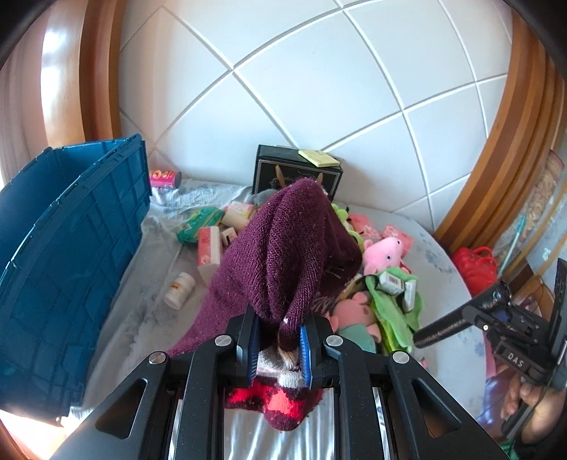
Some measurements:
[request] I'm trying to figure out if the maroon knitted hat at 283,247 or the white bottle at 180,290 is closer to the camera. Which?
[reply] The maroon knitted hat
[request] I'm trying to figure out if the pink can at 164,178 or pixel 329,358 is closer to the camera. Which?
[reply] Pixel 329,358
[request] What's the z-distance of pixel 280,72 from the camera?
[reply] 54.1 centimeters
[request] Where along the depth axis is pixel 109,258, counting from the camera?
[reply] 32.1 centimeters
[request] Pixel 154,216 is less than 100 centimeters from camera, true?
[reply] Yes
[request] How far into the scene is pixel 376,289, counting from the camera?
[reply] 43.2 centimeters
